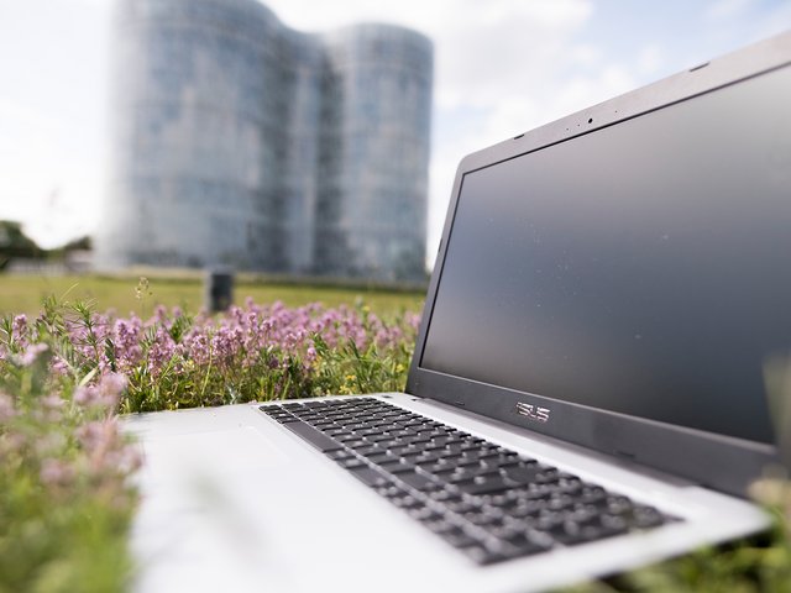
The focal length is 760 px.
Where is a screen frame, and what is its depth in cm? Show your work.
Pixel: (577, 418)
Opposite edges: (592, 447), (633, 92)
Apparent span = sqrt((633 - 592)^2 + (447 - 92)^2) = 357 px
Physical span: about 24.0 cm
Distance = focal length * physical span / apparent span = 760 * 24.0 / 357 = 51.1 cm
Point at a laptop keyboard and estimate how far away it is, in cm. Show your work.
Pixel: (461, 479)
Opposite edges: (261, 409), (661, 524)
Apparent span = sqrt((661 - 261)^2 + (524 - 409)^2) = 416 px
Physical span: about 23.4 cm
Distance = focal length * physical span / apparent span = 760 * 23.4 / 416 = 42.8 cm
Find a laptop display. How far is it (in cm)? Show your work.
Pixel: (632, 264)
Opposite edges: (420, 361), (787, 194)
Apparent span = sqrt((787 - 420)^2 + (361 - 194)^2) = 403 px
Physical span: about 27.7 cm
Distance = focal length * physical span / apparent span = 760 * 27.7 / 403 = 52.2 cm
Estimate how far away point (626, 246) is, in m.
0.534
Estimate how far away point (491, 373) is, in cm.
63.6
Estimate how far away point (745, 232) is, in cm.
46.0
